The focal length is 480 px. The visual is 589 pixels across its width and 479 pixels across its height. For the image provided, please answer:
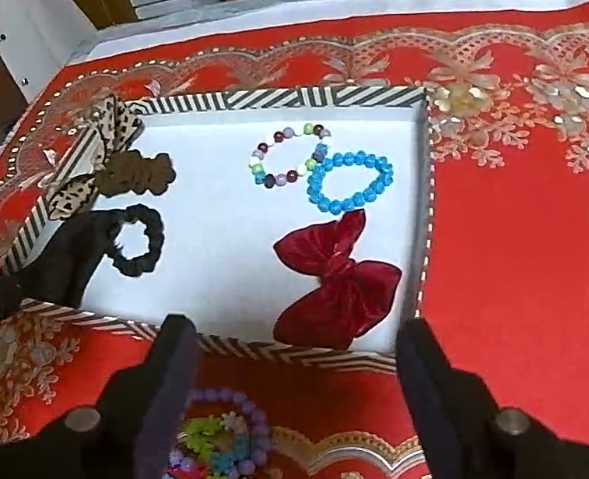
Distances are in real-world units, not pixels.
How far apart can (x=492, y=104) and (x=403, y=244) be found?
17.3cm

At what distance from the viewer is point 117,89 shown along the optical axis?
54.6 cm

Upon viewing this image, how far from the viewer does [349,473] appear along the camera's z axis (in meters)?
0.244

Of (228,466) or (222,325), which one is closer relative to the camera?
(228,466)

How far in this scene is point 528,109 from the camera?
1.234ft

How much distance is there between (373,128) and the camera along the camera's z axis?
0.397 m

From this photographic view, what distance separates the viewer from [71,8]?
3.019 feet

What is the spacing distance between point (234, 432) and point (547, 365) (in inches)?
7.47

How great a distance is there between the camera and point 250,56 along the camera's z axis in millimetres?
516

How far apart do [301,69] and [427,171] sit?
21.7 cm

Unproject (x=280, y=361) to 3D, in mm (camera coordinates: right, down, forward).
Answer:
(-9, 76, 291)

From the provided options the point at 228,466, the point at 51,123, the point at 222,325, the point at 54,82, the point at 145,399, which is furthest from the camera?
the point at 54,82

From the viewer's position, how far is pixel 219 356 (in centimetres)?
30.5

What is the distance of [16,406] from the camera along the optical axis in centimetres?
30.9

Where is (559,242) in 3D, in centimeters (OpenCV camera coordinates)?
(18.5, 0.5, 29.6)

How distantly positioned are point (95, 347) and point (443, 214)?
0.274 meters

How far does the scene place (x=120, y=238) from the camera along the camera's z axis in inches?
15.15

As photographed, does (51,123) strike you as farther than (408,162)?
Yes

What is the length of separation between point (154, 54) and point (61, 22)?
51.9cm

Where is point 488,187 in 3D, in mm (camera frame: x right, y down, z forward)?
(147, -38, 338)

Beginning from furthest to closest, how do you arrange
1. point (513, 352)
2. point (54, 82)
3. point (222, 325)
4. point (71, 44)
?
point (71, 44)
point (54, 82)
point (222, 325)
point (513, 352)

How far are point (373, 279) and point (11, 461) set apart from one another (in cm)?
23.0

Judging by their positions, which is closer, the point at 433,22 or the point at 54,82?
the point at 433,22
